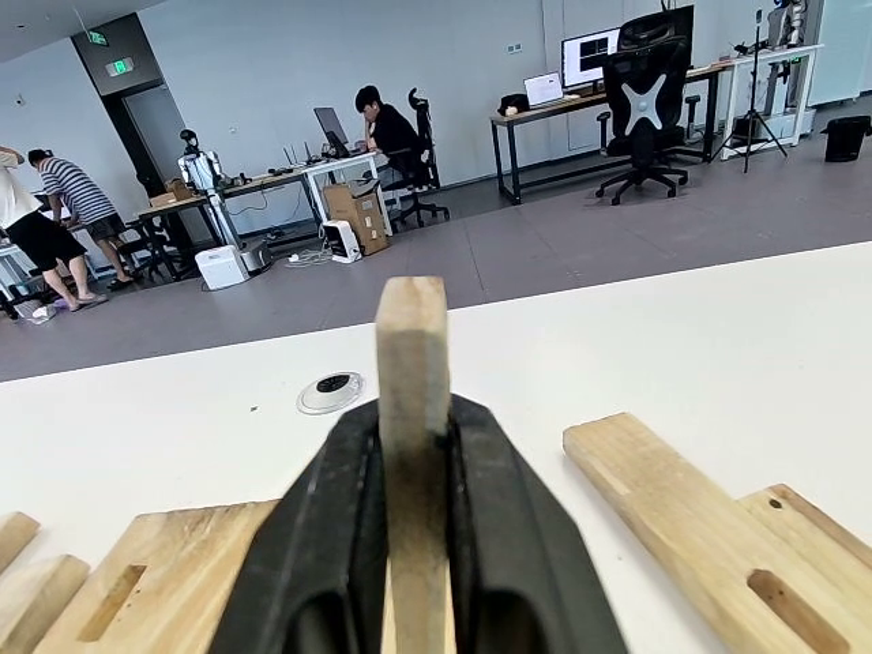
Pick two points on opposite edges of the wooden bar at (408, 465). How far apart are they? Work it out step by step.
Physical span ≈ 1.1 cm
Edges: (383, 466), (444, 464)
Span in pixels = √((444 - 383)² + (466 - 464)²) = 61 px
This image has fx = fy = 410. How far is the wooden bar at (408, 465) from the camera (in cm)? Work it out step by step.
Distance = focal length × physical span / span in pixels = 410 × 1.1 / 61 = 7.4 cm
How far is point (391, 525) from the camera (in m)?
0.079
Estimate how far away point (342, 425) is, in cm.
7.8
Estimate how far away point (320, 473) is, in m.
0.067
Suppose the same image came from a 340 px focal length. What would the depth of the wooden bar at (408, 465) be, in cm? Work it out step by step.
Distance = focal length × physical span / span in pixels = 340 × 1.1 / 61 = 6.1 cm
